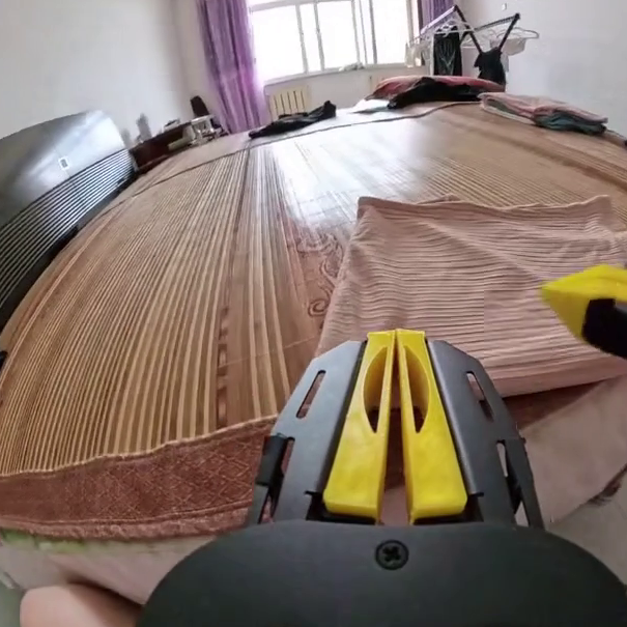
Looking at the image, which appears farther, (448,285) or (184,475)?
(448,285)

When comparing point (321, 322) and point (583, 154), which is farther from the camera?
point (583, 154)

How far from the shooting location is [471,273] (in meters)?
0.292

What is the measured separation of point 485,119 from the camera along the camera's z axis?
0.919 metres

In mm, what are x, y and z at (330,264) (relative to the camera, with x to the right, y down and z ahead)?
(21, -65, 390)

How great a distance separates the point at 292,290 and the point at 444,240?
0.203 m

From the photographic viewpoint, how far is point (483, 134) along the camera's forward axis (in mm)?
823

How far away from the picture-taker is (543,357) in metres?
0.188

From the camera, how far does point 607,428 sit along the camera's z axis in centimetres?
14.9

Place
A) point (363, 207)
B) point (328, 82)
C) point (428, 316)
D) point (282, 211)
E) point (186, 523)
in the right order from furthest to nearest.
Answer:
point (328, 82), point (282, 211), point (363, 207), point (428, 316), point (186, 523)

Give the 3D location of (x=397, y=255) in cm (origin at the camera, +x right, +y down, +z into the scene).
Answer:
(10.3, -7.4, 35.3)

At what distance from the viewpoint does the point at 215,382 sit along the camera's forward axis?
0.295 meters

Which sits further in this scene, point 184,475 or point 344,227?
point 344,227

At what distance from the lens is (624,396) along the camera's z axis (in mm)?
156

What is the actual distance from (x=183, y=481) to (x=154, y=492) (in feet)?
0.119

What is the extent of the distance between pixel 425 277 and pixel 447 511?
0.289 metres

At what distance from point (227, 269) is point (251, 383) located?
233 millimetres

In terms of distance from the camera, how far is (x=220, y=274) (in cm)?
45.5

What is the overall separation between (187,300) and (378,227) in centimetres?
29.9

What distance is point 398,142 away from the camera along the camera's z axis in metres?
0.855

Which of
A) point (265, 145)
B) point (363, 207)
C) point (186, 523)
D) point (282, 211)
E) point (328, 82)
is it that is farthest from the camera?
point (328, 82)

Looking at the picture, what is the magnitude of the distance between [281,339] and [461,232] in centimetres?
26.9

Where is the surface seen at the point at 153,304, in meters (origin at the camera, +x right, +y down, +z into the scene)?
(-0.259, -0.017, 0.449)
